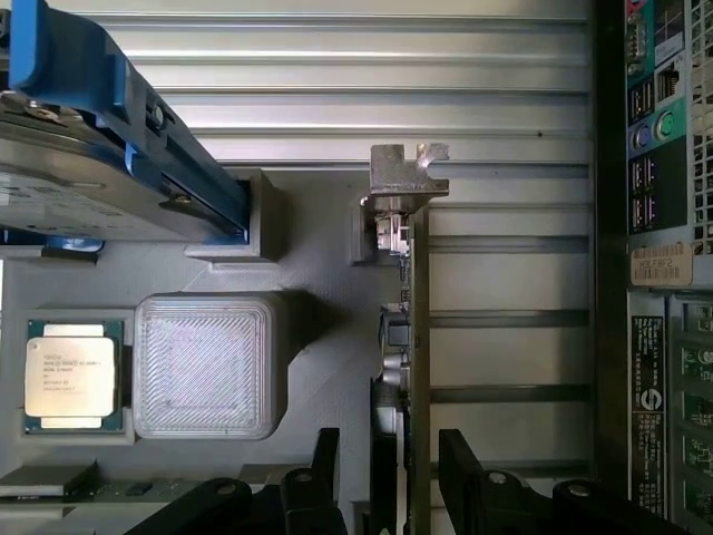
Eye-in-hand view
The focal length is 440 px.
sensor-to-point column 284, row 438 distance (cm)	22.1
distant one of the blue-railed drive near column 66, row 191, the cpu near column 68, row 373	cpu
farther of the grey tray near column 324, row 256 and the square grey block near column 203, row 367	grey tray
